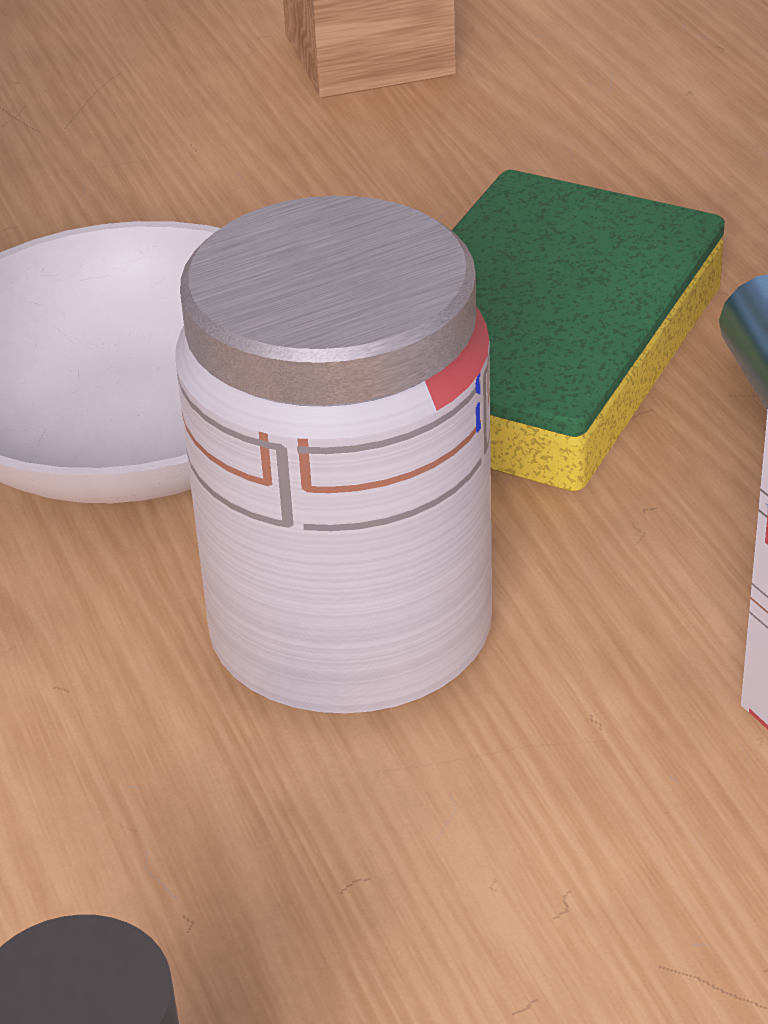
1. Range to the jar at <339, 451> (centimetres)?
46.4 cm
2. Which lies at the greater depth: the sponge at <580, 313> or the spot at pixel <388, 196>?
the spot at pixel <388, 196>
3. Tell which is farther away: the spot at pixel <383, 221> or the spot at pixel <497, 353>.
the spot at pixel <497, 353>
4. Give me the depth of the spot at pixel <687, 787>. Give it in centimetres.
49.9 cm
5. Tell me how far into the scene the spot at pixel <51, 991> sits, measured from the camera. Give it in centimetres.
32.4 cm
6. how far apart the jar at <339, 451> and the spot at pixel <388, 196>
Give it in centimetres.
25.7 cm
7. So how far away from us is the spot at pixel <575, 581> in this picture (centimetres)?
55.5 cm
